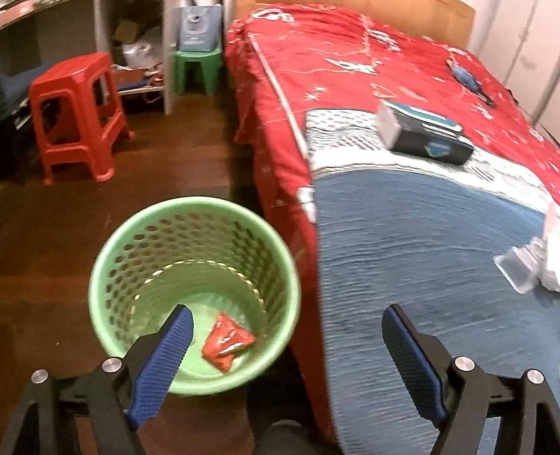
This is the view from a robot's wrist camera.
the dark box at (423, 133) to the red stool at (77, 115) dist: 41in
the red bedspread at (355, 56) to the green perforated basket at (113, 252) dist: 37in
the green stool at (199, 56) to the point at (179, 289) dist: 54in
the point at (195, 266) to the red wrapper at (226, 341) dist: 6in
the point at (127, 79) to the point at (490, 194) dist: 62in
the point at (135, 110) to the point at (459, 168) dist: 60in
